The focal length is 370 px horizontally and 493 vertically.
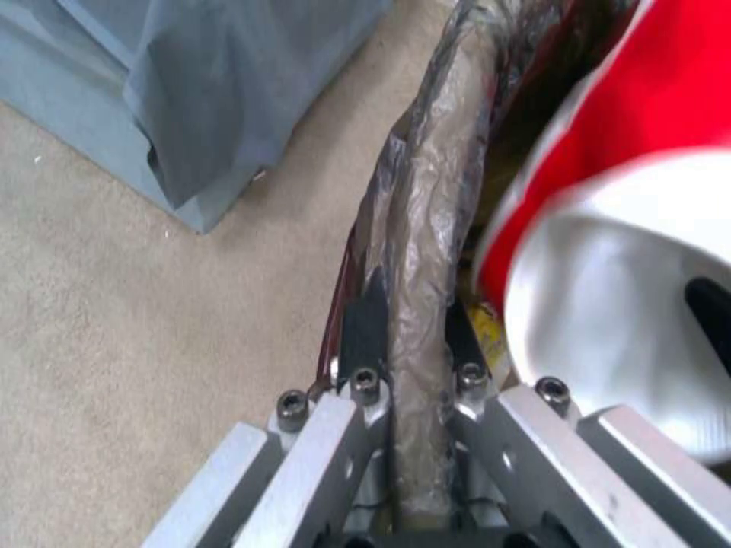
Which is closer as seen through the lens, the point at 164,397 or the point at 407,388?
the point at 407,388

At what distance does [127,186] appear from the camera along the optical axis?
533 mm

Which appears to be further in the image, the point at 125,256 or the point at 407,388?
the point at 125,256

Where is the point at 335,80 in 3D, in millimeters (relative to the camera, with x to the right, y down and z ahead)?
(-54, -287, 714)

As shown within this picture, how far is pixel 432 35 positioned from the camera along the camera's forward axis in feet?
2.769

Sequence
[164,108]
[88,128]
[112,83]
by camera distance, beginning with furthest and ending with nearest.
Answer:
[88,128] > [112,83] > [164,108]

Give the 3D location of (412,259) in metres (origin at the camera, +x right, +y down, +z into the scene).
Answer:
(0.014, -0.004, 0.107)

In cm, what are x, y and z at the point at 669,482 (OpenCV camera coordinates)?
(5.8, 2.9, 7.0)

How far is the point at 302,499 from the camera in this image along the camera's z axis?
6.9 centimetres

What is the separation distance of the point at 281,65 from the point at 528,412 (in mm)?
411

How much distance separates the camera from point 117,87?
15.12 inches

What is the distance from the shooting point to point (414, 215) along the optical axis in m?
0.108

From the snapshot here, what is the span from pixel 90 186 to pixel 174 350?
236 mm

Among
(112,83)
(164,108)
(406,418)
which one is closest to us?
(406,418)

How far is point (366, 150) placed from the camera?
0.645 meters

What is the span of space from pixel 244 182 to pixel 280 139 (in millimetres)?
124

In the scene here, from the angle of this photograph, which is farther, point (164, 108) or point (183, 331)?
point (183, 331)

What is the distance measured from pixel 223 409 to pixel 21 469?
0.635 ft

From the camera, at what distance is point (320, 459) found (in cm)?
7.6

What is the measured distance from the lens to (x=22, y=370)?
40.7 cm

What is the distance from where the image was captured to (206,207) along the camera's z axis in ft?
1.652

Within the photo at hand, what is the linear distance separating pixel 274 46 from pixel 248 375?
11.28 inches

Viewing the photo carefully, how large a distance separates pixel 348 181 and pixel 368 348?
0.519 meters
